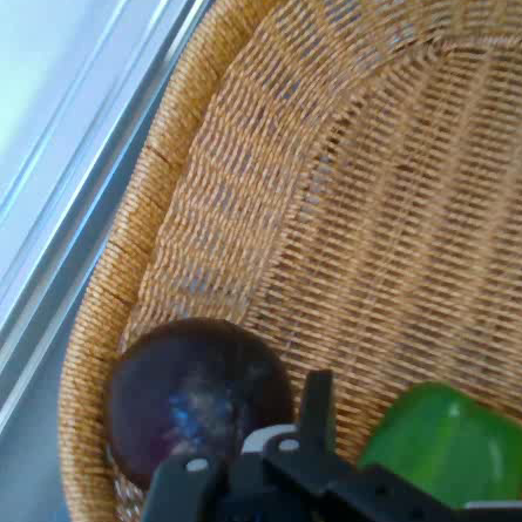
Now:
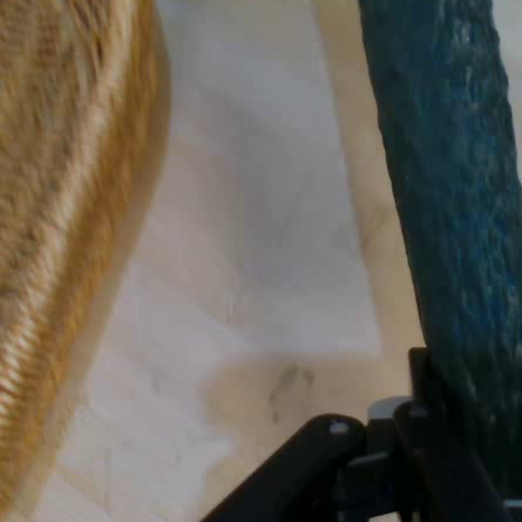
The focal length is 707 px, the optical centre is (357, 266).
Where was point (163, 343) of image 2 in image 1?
out of view
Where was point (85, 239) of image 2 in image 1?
out of view
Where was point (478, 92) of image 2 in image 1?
out of view
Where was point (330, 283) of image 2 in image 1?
out of view
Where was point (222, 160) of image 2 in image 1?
out of view
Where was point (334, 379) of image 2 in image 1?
out of view
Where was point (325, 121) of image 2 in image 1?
out of view
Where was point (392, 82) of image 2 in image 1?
out of view
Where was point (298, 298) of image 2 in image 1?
out of view
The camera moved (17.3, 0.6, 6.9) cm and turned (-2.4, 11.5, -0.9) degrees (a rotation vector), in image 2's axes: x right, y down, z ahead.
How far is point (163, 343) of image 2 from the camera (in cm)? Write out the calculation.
Same point in image 1: out of view, so can't triangulate
Depth ≈ 26.2 cm
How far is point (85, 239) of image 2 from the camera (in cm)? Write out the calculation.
Same point in image 1: out of view, so can't triangulate
Depth ≈ 21.0 cm
